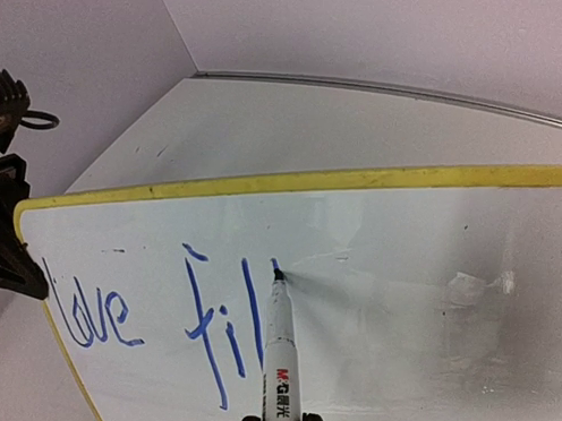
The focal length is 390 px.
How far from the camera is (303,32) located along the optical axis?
0.56 meters

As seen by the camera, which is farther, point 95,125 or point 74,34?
point 95,125

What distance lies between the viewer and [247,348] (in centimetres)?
15.6

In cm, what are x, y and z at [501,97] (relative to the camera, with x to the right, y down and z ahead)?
(28.7, -15.1, 44.3)

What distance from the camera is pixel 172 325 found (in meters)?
0.17

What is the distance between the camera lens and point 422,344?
12.6 centimetres

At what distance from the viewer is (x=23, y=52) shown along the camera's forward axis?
0.50 meters

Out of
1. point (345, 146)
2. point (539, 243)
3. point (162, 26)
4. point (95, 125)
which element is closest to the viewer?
point (539, 243)

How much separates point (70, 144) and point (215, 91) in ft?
0.90

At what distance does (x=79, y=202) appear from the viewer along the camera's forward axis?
17.0 centimetres

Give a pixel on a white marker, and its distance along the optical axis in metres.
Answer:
[278, 379], 0.098 metres

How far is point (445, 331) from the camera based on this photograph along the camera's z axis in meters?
0.12

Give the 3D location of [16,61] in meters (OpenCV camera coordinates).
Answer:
(-0.422, -0.245, 0.499)

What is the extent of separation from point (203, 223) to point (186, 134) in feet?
1.55

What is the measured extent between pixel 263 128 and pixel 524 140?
0.33 m

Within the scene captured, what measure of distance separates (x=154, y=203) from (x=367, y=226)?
8.4 cm

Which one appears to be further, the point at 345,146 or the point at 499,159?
the point at 345,146

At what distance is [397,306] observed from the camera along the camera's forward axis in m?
0.13
